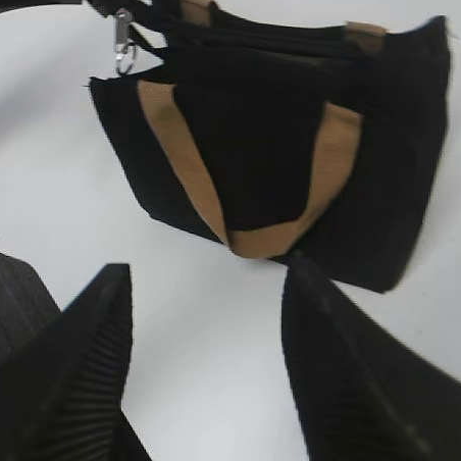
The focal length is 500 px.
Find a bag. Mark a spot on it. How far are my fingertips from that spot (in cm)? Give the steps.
Where the fingertips would meet: at (207, 302), depth ≈ 12.1 cm
Bag: at (272, 140), depth ≈ 34.7 cm
Ahead = object depth − fingertip depth = 34.7 − 12.1 = 22.6 cm
Right of the fingertips ≈ 4.3 cm
Down from the fingertips ≈ -6.5 cm
Total distance = √(ahead² + right² + down²) = √(22.6² + 4.3² + (-6.5)²) = 23.9 cm
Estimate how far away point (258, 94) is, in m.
0.334
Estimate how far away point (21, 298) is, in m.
1.279
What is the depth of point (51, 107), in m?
0.602
